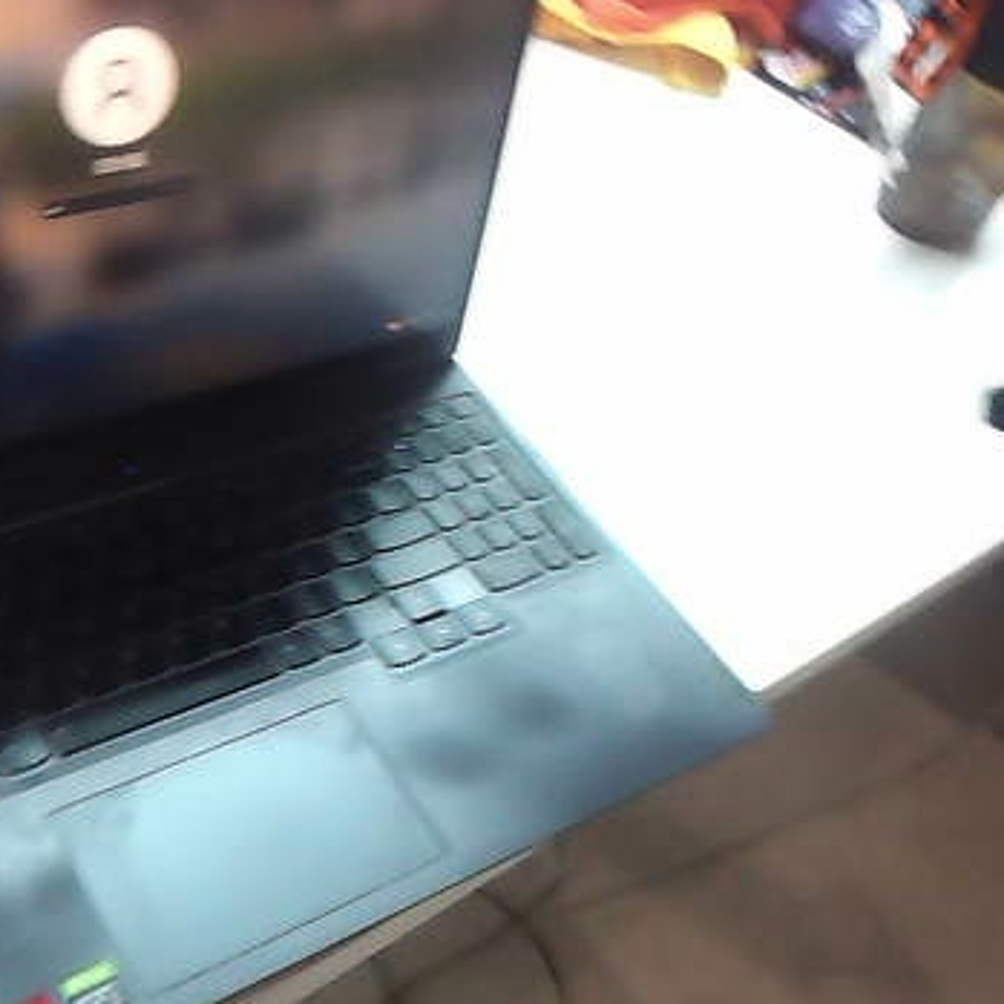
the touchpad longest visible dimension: 11.5 cm
